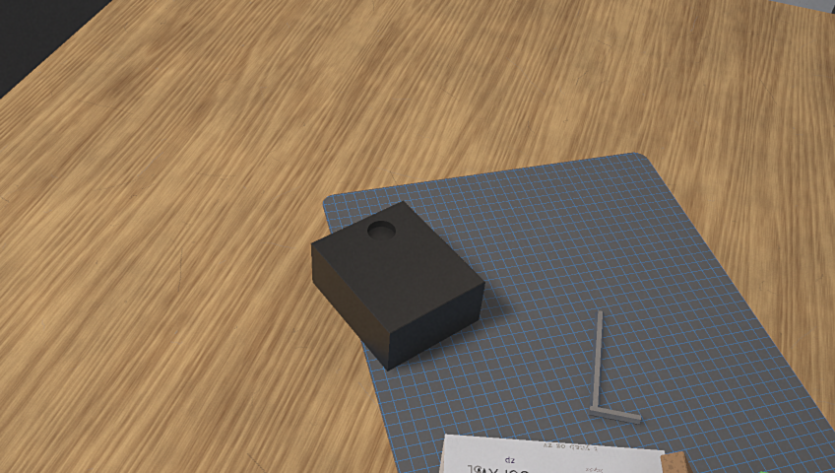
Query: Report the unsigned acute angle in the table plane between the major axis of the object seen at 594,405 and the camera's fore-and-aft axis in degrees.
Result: 7
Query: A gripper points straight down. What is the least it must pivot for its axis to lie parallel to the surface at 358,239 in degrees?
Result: 90
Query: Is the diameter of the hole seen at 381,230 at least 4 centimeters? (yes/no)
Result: no
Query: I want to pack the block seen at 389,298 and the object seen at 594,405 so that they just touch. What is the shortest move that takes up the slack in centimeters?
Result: 8
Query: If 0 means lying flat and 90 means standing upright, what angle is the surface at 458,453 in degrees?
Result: 0
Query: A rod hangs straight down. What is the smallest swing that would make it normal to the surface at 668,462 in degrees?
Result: 29
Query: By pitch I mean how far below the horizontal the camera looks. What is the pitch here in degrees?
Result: 46
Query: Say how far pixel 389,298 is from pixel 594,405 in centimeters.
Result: 14
